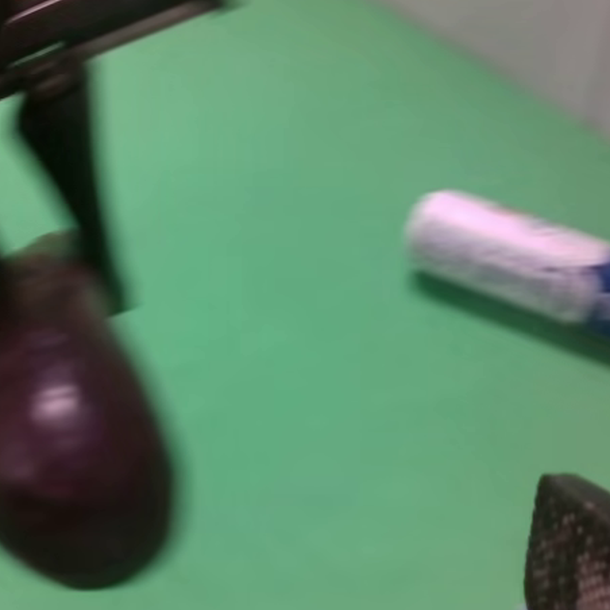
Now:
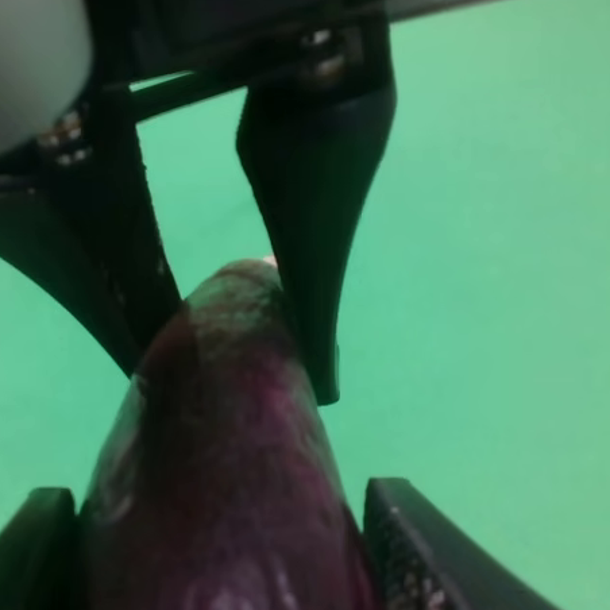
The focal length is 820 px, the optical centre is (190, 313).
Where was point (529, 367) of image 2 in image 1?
[341, 331]
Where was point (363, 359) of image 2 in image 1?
[212, 349]
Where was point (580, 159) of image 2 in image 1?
[360, 171]
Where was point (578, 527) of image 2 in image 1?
[393, 441]
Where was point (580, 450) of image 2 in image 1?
[387, 384]
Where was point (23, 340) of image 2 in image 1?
out of view
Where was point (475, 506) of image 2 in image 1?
[313, 442]
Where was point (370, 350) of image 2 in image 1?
[216, 341]
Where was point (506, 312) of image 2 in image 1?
[318, 293]
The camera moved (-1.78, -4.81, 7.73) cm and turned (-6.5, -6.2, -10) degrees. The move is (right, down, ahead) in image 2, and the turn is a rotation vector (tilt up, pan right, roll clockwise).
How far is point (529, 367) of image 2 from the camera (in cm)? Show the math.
In image 1: (341, 331)
Lens distortion: small
Without the rotation = (341, 331) rotated by (6.5, 6.2, 10) degrees = (438, 272)
Parallax in y = 272 - 367 = -95 px
Pixels from centre = 272 - 313 = -41 px
Depth = (focal length · move down - pixels from centre · move ahead) / parallax = (820 · (-4.81) - (-41) · 7.73) / (-95) = (-3944.2 - (-316.93)) / (-95) = -3627.27 / (-95) = 38.2 cm
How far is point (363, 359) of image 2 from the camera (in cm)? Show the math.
In image 1: (212, 349)
Lens distortion: small
Without the rotation = (212, 349) rotated by (6.5, 6.2, 10) degrees = (303, 267)
Parallax in y = 267 - 359 = -92 px
Pixels from centre = 267 - 313 = -46 px
Depth = (focal length · move down - pixels from centre · move ahead) / parallax = (820 · (-4.81) - (-46) · 7.73) / (-92) = (-3944.2 - (-355.58)) / (-92) = -3588.62 / (-92) = 39.0 cm
